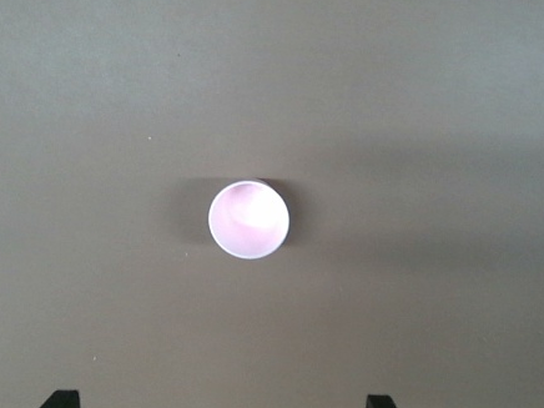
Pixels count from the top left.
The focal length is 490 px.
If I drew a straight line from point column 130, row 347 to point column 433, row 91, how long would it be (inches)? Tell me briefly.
Point column 130, row 347 and point column 433, row 91 sit about 18.0 inches from each other.
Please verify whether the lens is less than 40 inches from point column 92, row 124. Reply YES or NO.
YES
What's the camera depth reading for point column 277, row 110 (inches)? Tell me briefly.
Along the camera's viewing axis, point column 277, row 110 is 20.8 inches out.
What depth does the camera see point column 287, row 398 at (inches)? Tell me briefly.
Along the camera's viewing axis, point column 287, row 398 is 23.5 inches out.
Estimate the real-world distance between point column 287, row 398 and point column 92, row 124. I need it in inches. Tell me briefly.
The straight-line distance between point column 287, row 398 and point column 92, row 124 is 15.9 inches.
